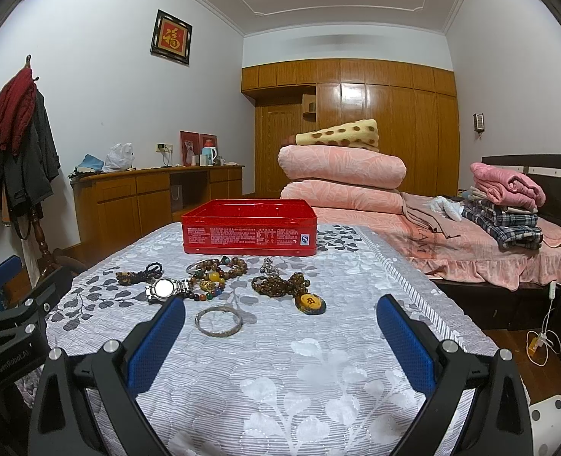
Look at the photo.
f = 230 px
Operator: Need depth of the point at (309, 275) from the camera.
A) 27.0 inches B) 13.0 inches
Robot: B) 13.0 inches
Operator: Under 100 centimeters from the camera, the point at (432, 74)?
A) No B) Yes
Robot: A) No
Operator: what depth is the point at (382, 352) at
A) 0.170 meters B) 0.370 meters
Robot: A) 0.170 meters
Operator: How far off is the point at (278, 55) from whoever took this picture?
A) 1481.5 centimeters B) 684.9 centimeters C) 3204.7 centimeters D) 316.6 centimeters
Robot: D) 316.6 centimeters
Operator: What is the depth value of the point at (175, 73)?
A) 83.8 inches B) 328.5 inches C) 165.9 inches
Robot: A) 83.8 inches
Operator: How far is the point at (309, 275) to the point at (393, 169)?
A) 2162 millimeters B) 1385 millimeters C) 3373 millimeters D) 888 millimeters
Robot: D) 888 millimeters
